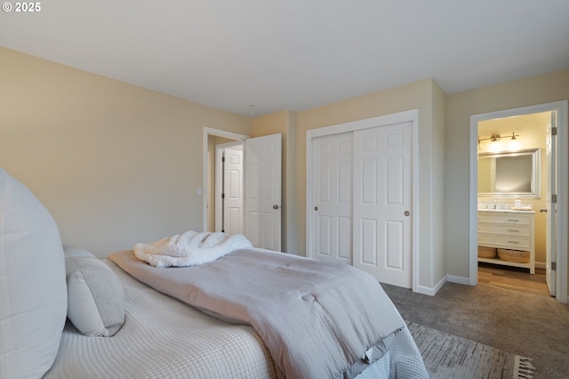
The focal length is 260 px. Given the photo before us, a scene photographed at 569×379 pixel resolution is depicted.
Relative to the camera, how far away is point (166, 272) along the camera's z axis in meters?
1.41

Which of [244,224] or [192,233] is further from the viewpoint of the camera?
[244,224]

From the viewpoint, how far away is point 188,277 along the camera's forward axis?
1.33 m

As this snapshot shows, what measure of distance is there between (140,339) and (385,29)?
254 cm

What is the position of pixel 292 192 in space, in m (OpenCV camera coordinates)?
(0.14, 0.05, 4.21)

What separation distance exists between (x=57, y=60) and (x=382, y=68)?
3262 mm

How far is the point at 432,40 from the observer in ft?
7.46

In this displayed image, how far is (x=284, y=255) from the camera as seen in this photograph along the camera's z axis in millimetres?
1782

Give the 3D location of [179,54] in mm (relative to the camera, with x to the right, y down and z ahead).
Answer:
(-995, -1272, 2488)

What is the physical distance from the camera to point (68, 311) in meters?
0.92

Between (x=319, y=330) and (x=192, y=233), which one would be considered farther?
(x=192, y=233)

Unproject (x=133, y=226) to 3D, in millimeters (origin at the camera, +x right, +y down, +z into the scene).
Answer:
(-1784, 437, 3119)

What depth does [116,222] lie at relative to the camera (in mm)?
2982

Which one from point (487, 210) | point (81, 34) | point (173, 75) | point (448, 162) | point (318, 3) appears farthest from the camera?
point (487, 210)

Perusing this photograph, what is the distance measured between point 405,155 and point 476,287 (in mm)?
1823

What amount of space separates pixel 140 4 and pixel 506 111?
386 cm

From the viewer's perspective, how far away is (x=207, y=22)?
2025mm

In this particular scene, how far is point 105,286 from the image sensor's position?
1.02 m

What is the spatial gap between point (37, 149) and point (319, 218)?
337 cm

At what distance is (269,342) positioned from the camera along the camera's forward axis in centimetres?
89

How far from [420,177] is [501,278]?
6.63ft

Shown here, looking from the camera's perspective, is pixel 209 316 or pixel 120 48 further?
pixel 120 48

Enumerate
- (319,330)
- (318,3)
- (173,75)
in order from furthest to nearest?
1. (173,75)
2. (318,3)
3. (319,330)
